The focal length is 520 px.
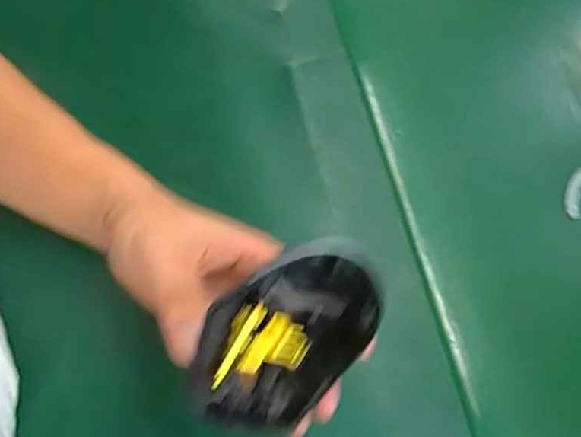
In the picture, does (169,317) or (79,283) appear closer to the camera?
(169,317)

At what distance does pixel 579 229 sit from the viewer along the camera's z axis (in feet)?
2.269

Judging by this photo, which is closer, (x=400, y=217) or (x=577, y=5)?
(x=400, y=217)

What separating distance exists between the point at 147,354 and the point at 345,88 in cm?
25.6

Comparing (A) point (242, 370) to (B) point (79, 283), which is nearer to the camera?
(A) point (242, 370)

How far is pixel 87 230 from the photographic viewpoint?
34.7 cm

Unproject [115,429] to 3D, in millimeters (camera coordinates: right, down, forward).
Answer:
(-119, 145, 350)

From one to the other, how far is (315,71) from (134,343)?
25.6 centimetres

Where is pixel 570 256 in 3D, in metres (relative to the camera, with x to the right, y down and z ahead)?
(0.380, 0.052, 0.700)

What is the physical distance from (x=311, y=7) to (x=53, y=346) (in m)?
0.335

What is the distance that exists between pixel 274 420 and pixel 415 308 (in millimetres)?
156

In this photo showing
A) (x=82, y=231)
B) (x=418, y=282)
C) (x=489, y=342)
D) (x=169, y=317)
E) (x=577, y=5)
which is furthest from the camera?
(x=489, y=342)

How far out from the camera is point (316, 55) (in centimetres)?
44.3

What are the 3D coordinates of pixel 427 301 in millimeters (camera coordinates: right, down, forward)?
(102, 62, 383)

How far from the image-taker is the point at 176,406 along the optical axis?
0.348 metres

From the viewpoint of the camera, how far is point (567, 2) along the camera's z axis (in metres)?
0.648

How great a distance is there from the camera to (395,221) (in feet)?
1.344

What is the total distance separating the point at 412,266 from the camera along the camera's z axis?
39.7 centimetres

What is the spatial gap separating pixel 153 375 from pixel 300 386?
0.132m

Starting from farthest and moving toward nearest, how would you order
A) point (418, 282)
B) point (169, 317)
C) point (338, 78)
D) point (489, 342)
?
point (489, 342), point (338, 78), point (418, 282), point (169, 317)

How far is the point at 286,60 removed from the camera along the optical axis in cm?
44.6

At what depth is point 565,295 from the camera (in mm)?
704

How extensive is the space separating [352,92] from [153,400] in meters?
0.280
